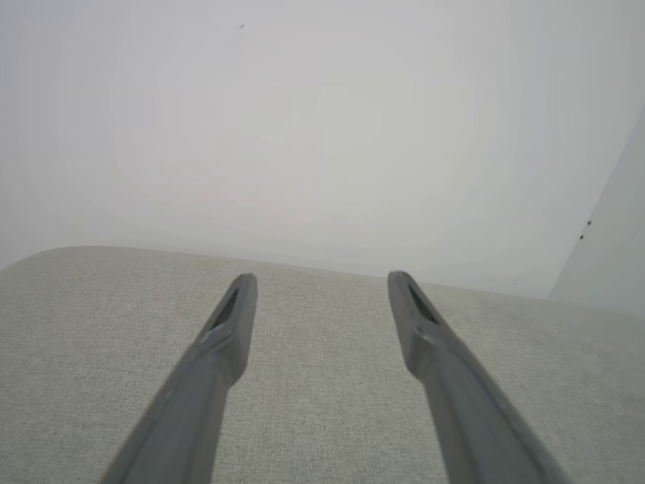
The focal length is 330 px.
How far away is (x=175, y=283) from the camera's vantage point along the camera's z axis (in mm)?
419

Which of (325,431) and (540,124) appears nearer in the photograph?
(325,431)

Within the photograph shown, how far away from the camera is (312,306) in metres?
0.41

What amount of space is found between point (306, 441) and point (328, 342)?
113 millimetres

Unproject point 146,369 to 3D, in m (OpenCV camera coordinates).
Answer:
(-0.151, 0.110, 0.288)

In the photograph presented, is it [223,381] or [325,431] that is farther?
[325,431]

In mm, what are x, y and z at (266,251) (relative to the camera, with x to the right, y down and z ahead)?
(-114, 18, 681)

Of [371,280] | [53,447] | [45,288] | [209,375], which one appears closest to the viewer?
[209,375]

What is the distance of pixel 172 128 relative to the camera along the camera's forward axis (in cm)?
56.7

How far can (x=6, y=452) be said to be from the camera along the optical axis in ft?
0.69

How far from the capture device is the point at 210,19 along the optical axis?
1.661 ft

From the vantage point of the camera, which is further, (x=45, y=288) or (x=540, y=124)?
(x=540, y=124)

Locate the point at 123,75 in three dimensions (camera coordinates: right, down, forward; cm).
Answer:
(-32.1, -26.9, 52.4)

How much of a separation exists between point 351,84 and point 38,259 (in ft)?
1.79

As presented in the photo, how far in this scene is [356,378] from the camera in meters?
0.31

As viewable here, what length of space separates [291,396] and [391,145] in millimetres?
486

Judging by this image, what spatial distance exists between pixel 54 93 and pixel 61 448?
55.3 centimetres

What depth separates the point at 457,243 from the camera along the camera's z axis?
729 mm

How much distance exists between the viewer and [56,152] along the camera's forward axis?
0.56 meters

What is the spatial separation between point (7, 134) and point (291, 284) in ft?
1.80

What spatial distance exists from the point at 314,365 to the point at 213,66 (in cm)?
48.8

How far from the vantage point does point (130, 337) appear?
0.32m

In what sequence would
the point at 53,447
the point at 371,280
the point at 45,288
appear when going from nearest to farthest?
the point at 53,447, the point at 45,288, the point at 371,280
